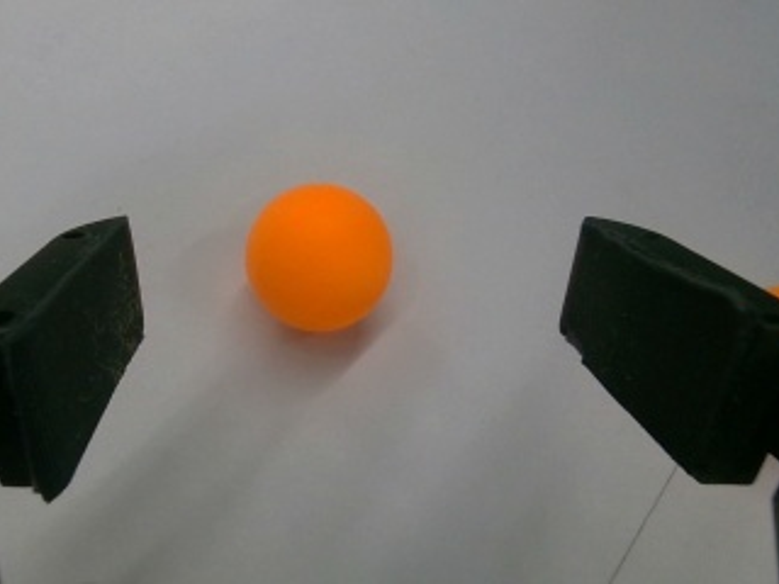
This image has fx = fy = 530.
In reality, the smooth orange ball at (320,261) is 3.7 cm wide.
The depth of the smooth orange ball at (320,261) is 12.9 cm.
